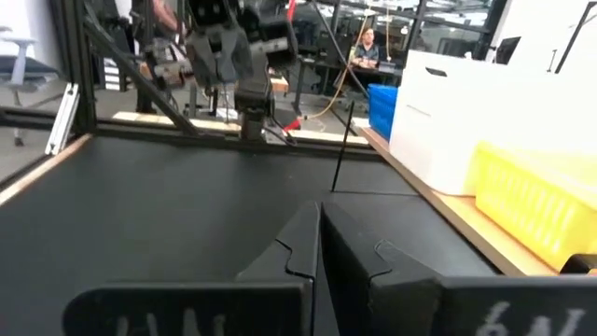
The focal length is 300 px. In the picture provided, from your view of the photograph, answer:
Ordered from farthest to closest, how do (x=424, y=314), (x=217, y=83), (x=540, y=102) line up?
1. (x=217, y=83)
2. (x=540, y=102)
3. (x=424, y=314)

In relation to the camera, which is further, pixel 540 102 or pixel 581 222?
pixel 540 102

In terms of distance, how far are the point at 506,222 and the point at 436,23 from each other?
5.601 metres

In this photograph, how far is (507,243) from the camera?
0.241 metres

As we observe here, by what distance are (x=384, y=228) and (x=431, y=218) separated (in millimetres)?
115

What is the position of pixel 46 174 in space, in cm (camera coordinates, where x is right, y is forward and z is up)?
(-42.4, 50.8, -1.1)

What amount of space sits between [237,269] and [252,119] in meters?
0.419

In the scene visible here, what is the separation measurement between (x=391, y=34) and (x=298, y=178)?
4712 millimetres

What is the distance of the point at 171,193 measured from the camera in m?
0.511

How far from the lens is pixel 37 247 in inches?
14.14

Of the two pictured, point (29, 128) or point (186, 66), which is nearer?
point (186, 66)

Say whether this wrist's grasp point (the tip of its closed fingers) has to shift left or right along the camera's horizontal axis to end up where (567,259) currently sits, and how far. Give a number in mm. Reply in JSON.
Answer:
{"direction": "right", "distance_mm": 170}

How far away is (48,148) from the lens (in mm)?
581

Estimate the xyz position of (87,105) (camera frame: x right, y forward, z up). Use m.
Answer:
(-0.464, 0.666, 0.138)

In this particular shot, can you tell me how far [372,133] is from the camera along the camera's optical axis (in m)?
0.478

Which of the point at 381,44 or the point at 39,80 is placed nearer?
the point at 39,80

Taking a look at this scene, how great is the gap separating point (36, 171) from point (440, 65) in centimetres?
63.1

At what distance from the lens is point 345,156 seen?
0.788 metres

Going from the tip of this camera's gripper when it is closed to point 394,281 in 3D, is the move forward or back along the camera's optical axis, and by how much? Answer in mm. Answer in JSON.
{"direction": "back", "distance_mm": 52}

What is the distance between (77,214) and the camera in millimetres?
427

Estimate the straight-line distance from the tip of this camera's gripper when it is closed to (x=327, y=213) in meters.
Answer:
0.016

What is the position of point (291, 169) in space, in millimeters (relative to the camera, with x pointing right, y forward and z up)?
(-13, 675, -4)

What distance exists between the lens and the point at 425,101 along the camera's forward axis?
0.315 metres

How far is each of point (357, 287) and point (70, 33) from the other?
30.49 inches

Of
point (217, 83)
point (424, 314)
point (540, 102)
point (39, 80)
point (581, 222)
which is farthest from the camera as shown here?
point (39, 80)

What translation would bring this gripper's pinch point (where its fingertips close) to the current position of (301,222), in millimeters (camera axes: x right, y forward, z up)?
(-9, -23, 3)

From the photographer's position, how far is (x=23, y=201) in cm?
43.5
